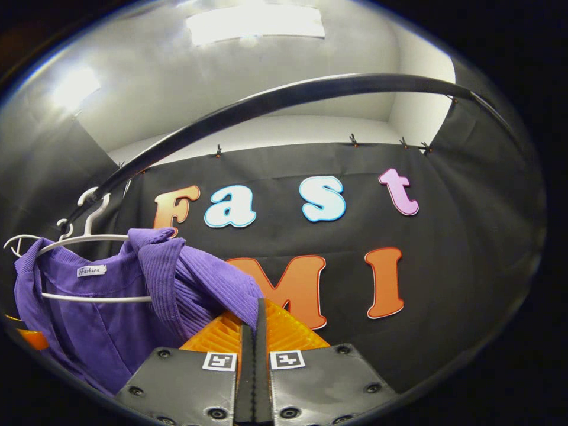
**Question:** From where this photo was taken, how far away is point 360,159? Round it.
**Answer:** It's about 93 cm away.

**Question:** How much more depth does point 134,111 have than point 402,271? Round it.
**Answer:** Roughly 70 cm.

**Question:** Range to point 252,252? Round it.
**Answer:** Its depth is about 70 cm.

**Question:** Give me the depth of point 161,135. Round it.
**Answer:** Close to 177 cm.

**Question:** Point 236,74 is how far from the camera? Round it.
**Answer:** The camera is 124 cm from point 236,74.

